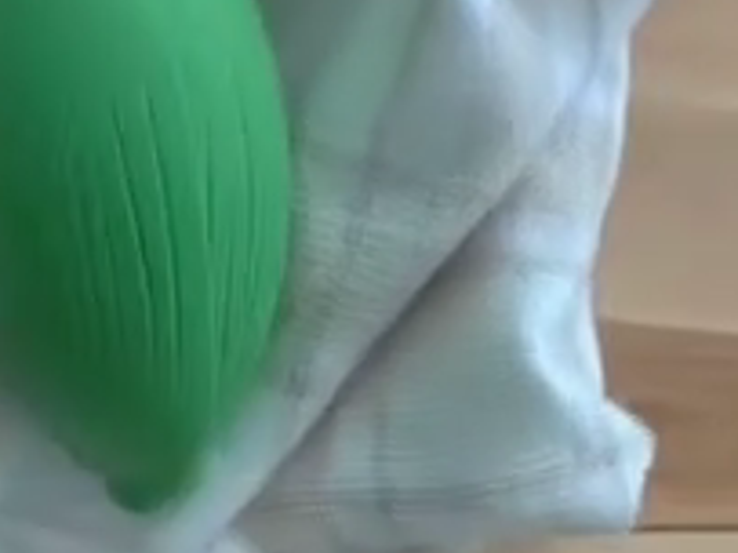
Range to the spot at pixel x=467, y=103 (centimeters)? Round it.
I'd estimate 17 centimeters.

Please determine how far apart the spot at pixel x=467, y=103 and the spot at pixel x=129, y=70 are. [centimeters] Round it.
Approximately 5 centimeters.

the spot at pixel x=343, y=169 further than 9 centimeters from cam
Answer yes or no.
yes

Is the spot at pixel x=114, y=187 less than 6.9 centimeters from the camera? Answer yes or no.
no

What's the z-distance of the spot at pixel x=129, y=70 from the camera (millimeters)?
About 154 millimeters from the camera.

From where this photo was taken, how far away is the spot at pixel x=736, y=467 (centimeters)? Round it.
Maybe 26 centimeters.

